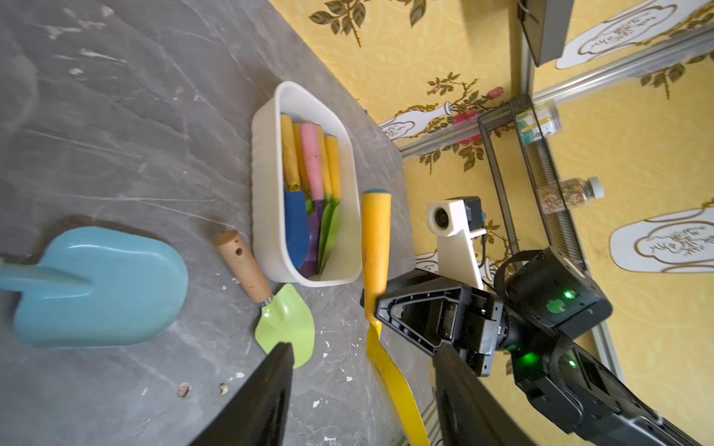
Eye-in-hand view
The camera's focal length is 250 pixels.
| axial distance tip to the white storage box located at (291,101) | 31.4 cm |
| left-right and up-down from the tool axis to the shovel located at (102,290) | 18.3 cm left, 3.7 cm down |
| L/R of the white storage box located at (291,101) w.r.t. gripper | left |
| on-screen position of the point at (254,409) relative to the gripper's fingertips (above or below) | below |
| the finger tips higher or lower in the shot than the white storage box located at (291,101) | lower |
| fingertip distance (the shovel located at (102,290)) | 20.1 cm |
